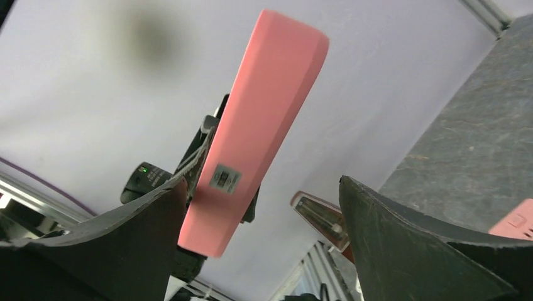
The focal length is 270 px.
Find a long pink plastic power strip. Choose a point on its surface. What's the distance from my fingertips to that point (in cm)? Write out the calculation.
Where the fingertips would meet: at (263, 182), depth ≈ 14.9 cm
Long pink plastic power strip: at (285, 52), depth ≈ 10.6 cm
Ahead = object depth − fingertip depth = 10.6 − 14.9 = -4.3 cm
Right of the fingertips ≈ 0.9 cm
Down from the fingertips ≈ -5.6 cm
Distance = √(ahead² + right² + down²) = √((-4.3)² + 0.9² + (-5.6)²) = 7.1 cm
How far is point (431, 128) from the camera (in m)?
0.643
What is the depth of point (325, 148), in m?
0.718
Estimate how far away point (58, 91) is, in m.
0.637
